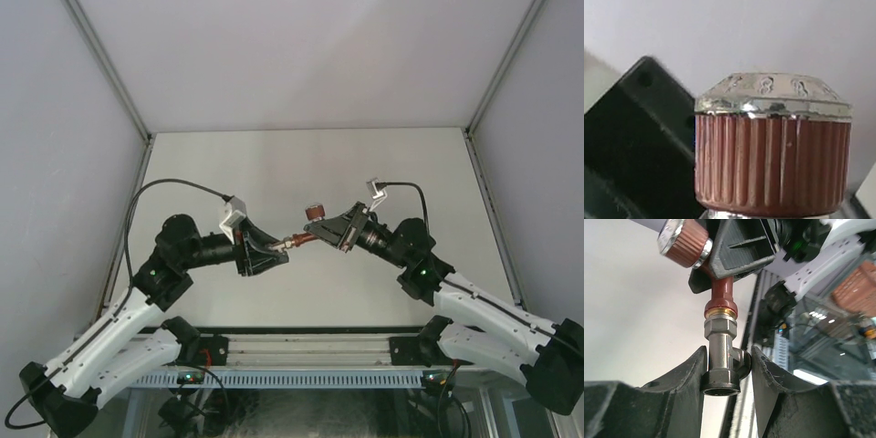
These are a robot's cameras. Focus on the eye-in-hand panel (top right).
1. From this photo, how wide is the ribbed knob at (x=773, y=161) (millimetres)? No need to be exact. Just the number.
38
